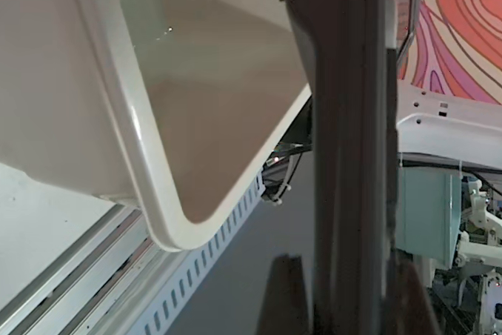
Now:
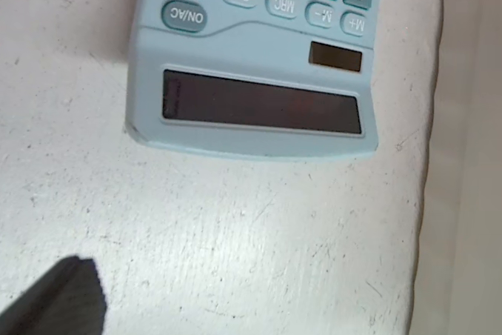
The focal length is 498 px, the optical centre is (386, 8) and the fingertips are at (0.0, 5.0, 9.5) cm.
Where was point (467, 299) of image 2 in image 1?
[0, 83]
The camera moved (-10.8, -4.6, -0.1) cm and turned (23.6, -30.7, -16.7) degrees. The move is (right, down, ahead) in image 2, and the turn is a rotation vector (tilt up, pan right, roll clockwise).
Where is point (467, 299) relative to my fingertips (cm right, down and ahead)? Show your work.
In image 1: (0, 83)
Lens distortion: small
With the camera's turn undone = (0, 83) rotated by (-23.6, 30.7, 16.7) degrees = (274, 205)
Shift in x = 274 - 467 = -193 px
Pixels from centre = 274 - 386 = -112 px
Depth = (focal length * move right - pixels from centre * move ahead) / shift = (498 * (-10.8) - (-112) * (-0.1)) / (-193) = (-5378.4 - 11.2) / (-193) = -5389.6 / (-193) = 27.9 cm
Right of the camera ~ 4.5 cm
Down from the camera ~ 15.3 cm
Offset = (right, down, depth) - fingertips = (4.5, 15.3, 27.9) - (0.0, 5.0, 9.5) = (4.5, 10.3, 18.4) cm
Is that point where the fingertips would close? no
